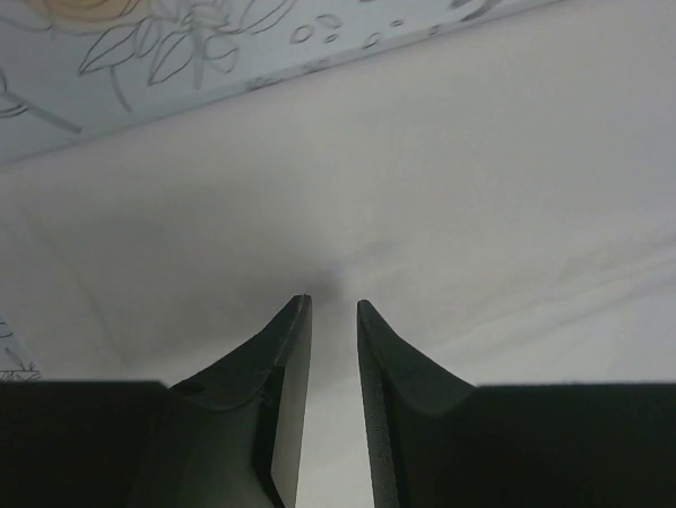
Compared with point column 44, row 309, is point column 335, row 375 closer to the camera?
No
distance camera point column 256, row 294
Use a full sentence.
Seen from the camera, point column 256, row 294 lies at a depth of 16.1 centimeters.
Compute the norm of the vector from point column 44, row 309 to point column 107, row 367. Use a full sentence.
The distance of point column 44, row 309 from point column 107, row 367 is about 3.0 centimeters.
